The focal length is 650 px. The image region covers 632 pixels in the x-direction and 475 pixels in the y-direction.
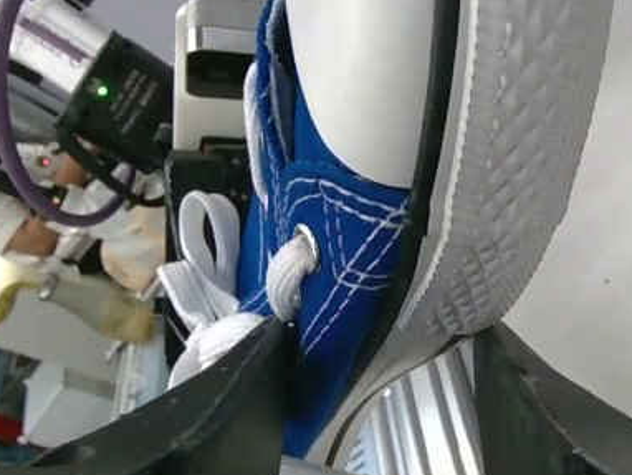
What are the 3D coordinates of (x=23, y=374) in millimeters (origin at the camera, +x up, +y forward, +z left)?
(-672, 3352, 1414)

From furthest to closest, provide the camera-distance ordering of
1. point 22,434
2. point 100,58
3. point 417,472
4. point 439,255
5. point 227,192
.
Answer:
point 22,434 > point 417,472 > point 100,58 > point 227,192 > point 439,255

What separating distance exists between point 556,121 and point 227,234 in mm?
161

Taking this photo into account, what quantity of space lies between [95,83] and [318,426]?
0.798 feet

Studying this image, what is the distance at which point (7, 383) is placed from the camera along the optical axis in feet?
10.91

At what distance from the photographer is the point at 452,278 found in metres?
0.12

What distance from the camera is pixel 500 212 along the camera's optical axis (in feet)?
0.36

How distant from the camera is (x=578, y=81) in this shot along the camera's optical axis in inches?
4.06

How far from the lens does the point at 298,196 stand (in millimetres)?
134

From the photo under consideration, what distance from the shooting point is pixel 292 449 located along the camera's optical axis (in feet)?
0.49

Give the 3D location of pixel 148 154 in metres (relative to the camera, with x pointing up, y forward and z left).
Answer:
(0.041, 0.335, 0.082)

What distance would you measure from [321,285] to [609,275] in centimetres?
36.4

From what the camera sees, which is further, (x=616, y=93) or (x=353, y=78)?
(x=616, y=93)

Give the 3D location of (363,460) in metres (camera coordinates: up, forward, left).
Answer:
(-0.188, 0.544, -0.040)

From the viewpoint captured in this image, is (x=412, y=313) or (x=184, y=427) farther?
(x=412, y=313)

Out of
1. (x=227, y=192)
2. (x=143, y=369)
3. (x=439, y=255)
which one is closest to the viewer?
(x=439, y=255)

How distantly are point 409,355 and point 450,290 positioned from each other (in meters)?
0.02

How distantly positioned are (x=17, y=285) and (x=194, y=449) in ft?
6.36

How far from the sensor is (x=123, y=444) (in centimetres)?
8.0

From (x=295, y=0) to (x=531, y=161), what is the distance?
57 mm

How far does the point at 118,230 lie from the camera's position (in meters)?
1.10

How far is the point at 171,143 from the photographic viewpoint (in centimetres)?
32.8

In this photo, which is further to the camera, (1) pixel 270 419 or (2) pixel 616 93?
(2) pixel 616 93
